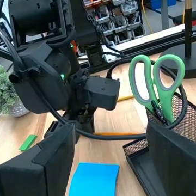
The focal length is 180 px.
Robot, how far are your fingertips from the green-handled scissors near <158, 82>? The green-handled scissors near <158, 82> is located 156mm from the end effector's fingertips.
